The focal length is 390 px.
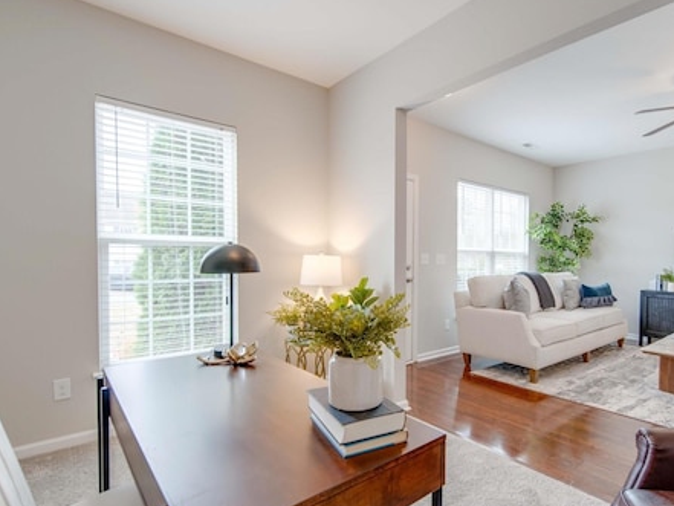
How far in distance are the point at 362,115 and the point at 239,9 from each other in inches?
43.3

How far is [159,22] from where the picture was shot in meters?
2.83

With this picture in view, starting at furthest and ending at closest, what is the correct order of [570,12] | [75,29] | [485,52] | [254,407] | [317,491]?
[75,29] → [485,52] → [570,12] → [254,407] → [317,491]

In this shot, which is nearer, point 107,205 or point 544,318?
point 107,205

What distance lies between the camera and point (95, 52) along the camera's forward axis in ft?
8.87

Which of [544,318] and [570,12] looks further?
[544,318]

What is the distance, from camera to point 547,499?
169cm

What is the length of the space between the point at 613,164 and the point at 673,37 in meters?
3.30

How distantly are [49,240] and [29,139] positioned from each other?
0.57 m

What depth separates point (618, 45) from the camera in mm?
2552

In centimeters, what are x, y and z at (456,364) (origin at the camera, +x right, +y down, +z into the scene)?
(137, 127, 414)

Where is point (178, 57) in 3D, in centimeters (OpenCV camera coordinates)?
(-107, -136, 297)

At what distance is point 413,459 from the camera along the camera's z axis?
899 millimetres

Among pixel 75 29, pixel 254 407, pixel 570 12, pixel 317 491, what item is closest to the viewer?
pixel 317 491

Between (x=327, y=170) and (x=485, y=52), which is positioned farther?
(x=327, y=170)

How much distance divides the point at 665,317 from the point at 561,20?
439cm

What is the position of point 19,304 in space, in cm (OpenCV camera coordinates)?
(-176, 31, 245)

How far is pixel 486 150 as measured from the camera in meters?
5.01

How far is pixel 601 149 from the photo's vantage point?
193 inches

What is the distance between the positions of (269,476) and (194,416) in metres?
0.44

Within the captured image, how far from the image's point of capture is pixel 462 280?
188 inches

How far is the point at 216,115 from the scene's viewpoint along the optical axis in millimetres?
3099

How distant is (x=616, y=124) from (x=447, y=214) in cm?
212
